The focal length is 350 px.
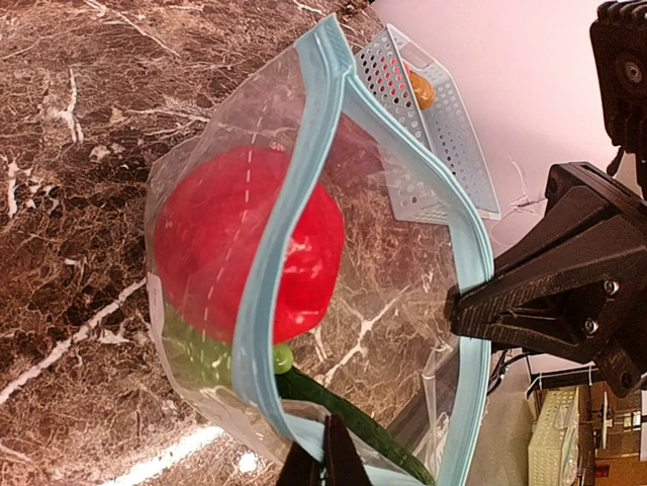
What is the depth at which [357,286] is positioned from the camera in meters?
0.354

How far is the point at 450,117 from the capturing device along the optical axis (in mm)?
562

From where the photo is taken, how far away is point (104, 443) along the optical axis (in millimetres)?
165

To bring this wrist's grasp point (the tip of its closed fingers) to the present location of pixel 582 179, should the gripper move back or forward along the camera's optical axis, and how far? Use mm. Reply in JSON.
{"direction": "forward", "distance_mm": 25}

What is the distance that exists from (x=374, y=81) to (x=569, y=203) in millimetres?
395

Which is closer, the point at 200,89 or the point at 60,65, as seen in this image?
the point at 60,65

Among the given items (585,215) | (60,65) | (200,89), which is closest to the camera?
(585,215)

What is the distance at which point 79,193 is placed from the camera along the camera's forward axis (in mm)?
197

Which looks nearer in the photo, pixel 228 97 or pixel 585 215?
pixel 585 215

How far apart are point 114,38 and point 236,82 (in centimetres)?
13.0

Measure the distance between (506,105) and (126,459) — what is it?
78.1cm

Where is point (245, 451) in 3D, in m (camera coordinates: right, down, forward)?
(-0.052, 0.155, 0.225)

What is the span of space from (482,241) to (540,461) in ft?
2.443

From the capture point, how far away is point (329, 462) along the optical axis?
0.067 m

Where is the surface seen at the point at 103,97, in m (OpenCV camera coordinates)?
(-0.166, -0.115, 0.221)

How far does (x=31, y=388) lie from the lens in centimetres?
14.6

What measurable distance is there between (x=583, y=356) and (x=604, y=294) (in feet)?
0.107

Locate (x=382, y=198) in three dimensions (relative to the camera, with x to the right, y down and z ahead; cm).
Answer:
(8.5, -5.7, 42.8)

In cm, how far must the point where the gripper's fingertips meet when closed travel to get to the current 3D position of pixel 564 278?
9.3

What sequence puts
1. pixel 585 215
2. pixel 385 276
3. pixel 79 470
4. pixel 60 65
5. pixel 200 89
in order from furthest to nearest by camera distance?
pixel 385 276
pixel 200 89
pixel 60 65
pixel 79 470
pixel 585 215

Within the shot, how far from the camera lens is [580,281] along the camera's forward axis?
9.5 centimetres

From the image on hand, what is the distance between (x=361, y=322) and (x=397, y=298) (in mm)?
73

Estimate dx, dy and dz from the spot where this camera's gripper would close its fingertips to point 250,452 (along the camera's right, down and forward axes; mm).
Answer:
(-51, 103, 135)

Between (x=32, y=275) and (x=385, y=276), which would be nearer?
(x=32, y=275)

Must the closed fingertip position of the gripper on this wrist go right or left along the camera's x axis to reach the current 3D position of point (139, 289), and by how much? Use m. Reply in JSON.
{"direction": "left", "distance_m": 0.121}

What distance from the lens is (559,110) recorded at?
1.707 ft

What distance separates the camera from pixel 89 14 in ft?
0.722
